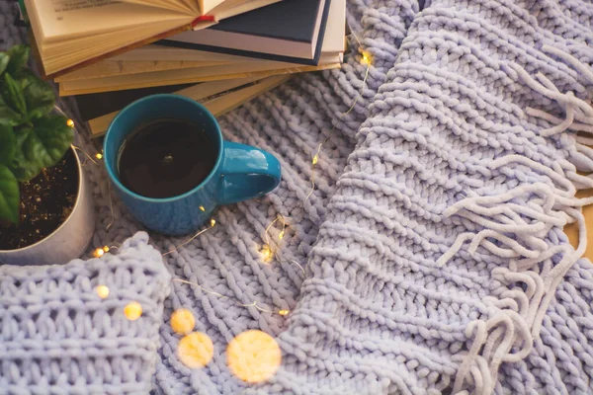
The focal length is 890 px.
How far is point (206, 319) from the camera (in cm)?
63.9
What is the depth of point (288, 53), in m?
0.635
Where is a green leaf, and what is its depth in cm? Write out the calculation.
Location: (41, 145)
Edges: (15, 175), (65, 118)
Size in the image = sqrt((65 - 15)**2 + (175 - 118)**2) = 76 px
Actual size ~ 4.6 cm
Depth = focal length * actual size / size in the image = 890 * 4.6 / 76 = 53.9 cm
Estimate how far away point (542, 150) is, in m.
0.657
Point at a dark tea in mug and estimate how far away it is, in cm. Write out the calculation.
Location: (166, 158)
Edges: (118, 170), (214, 146)
Size in the image = sqrt((214 - 118)**2 + (170 - 146)**2) = 99 px
Actual size ~ 7.0 cm
Depth = focal length * actual size / size in the image = 890 * 7.0 / 99 = 62.9 cm
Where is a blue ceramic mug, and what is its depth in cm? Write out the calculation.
Location: (207, 196)
Edges: (106, 138), (268, 192)
Size in the image = sqrt((268 - 106)**2 + (192 - 138)**2) = 171 px
Actual size ~ 11.8 cm
Depth = focal length * actual size / size in the image = 890 * 11.8 / 171 = 61.4 cm
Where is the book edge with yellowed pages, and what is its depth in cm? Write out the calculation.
Location: (177, 65)
Edges: (56, 79), (341, 59)
Size in the image = sqrt((341 - 56)**2 + (79 - 59)**2) = 286 px
Actual size ~ 20.6 cm
Depth = focal length * actual size / size in the image = 890 * 20.6 / 286 = 64.1 cm
